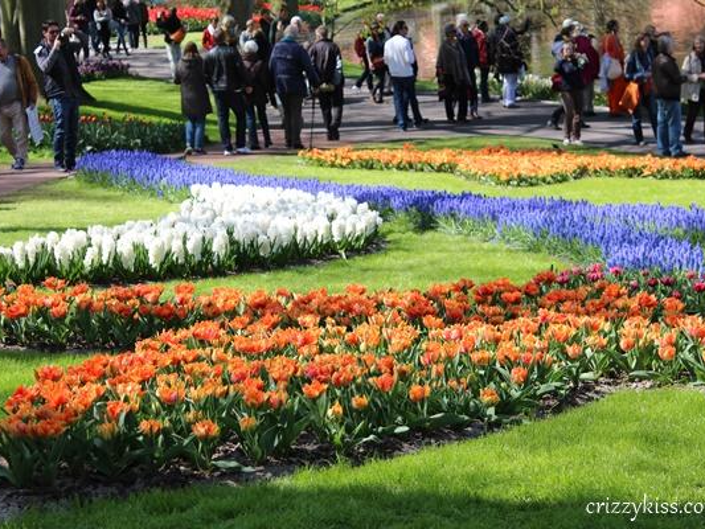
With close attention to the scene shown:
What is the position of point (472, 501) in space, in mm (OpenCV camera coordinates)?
(424, 837, 4881)

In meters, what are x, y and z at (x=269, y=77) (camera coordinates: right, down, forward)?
(-1.29, -2.89, 21.34)

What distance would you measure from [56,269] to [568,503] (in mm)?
5620

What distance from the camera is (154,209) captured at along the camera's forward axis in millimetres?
13991

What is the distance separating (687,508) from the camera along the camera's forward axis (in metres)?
4.72

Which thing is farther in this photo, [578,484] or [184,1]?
[184,1]

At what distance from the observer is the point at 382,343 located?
685cm

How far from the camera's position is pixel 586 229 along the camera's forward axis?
10.5 metres

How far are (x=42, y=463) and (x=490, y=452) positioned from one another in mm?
1728

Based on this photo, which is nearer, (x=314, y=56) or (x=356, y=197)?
(x=356, y=197)

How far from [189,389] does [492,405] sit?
1.33 meters

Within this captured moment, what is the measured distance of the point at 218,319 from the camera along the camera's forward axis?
7.71 meters

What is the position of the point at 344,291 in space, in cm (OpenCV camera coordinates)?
(-5, 18, 934)

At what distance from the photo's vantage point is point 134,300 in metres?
7.79

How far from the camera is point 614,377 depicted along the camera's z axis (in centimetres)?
690

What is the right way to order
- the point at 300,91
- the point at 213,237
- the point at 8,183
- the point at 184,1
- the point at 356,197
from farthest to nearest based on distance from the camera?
the point at 184,1 > the point at 300,91 > the point at 8,183 > the point at 356,197 > the point at 213,237

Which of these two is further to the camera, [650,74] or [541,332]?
[650,74]

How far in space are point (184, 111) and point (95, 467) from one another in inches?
557

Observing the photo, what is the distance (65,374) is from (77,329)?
1.70 m

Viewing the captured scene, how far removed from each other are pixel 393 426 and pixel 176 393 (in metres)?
0.90

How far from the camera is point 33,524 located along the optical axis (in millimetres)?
4771

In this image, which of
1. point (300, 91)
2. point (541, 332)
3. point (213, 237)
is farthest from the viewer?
point (300, 91)

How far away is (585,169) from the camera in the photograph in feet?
55.0
